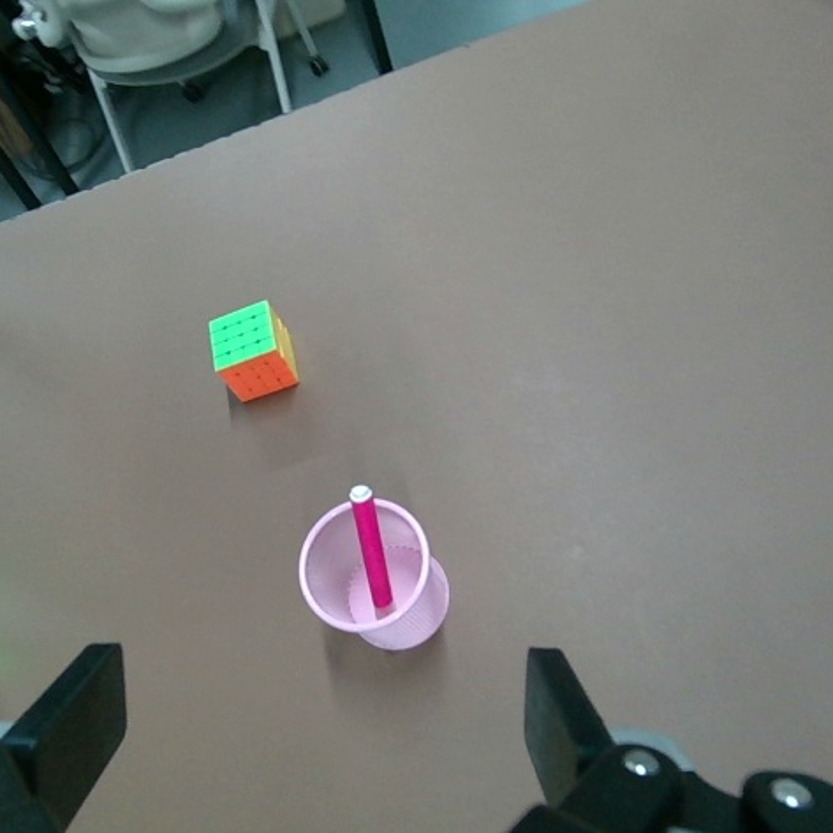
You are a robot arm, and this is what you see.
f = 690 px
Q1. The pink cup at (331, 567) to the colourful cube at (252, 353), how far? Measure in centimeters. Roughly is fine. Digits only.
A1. 22

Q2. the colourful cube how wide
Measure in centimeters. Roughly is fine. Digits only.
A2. 7

